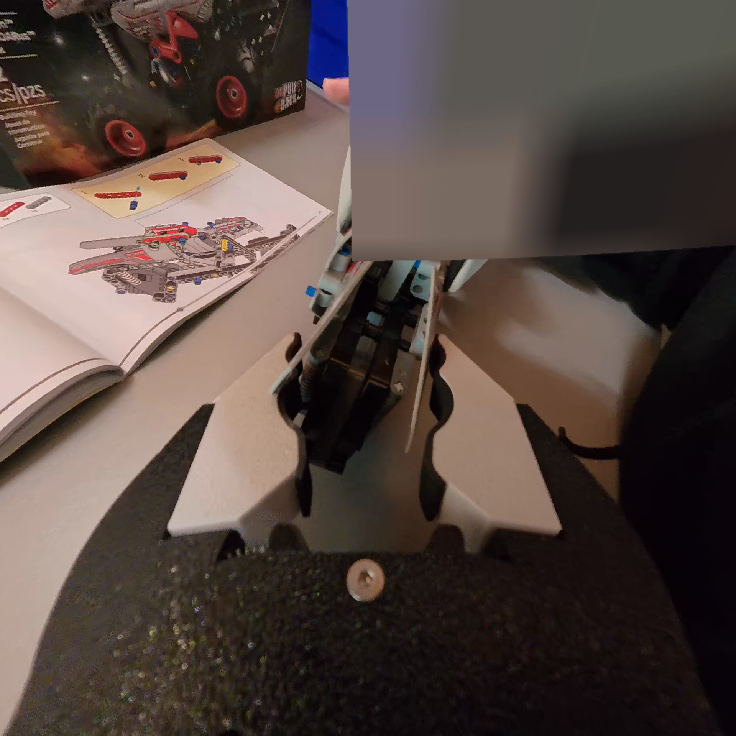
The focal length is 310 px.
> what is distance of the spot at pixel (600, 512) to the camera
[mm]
I'd estimate 64 mm.
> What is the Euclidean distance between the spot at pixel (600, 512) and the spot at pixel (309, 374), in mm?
That's roughly 90 mm.
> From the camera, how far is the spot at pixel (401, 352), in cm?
Maybe 12.3 cm.
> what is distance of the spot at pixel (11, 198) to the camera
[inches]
Around 6.9 in.
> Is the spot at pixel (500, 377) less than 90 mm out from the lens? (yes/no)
no
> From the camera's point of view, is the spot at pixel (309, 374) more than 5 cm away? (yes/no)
yes
